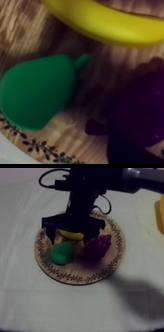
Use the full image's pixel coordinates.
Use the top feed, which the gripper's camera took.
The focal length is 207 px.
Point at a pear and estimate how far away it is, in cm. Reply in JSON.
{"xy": [36, 92], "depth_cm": 17.0}
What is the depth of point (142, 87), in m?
0.156
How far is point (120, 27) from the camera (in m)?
0.149
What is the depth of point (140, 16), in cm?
14.9
